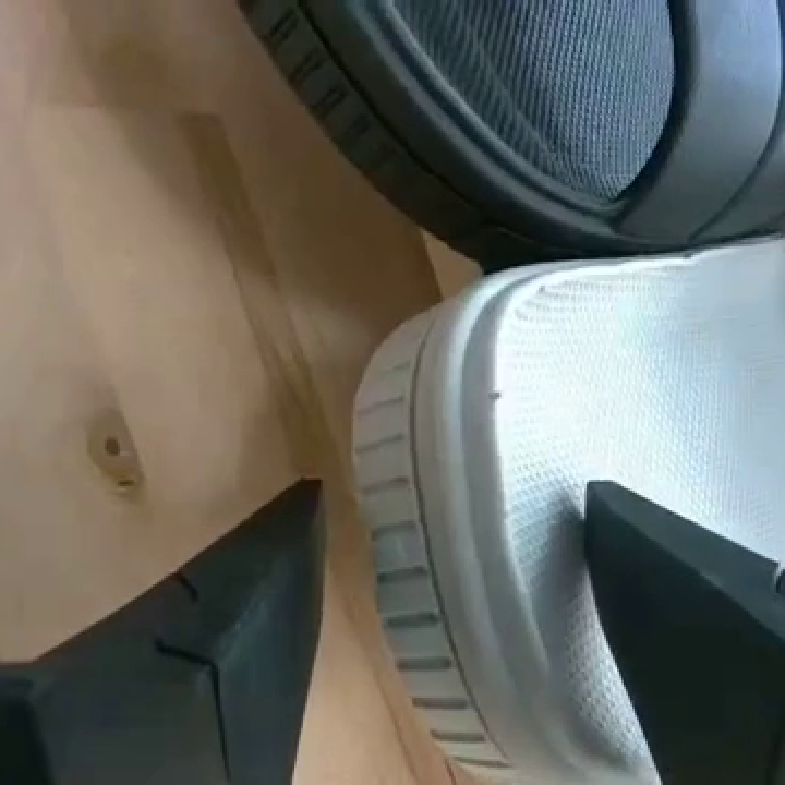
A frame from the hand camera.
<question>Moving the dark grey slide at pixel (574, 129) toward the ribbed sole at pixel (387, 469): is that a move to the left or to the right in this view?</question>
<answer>left</answer>
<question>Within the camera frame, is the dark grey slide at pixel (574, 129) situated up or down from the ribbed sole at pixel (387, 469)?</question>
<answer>up</answer>
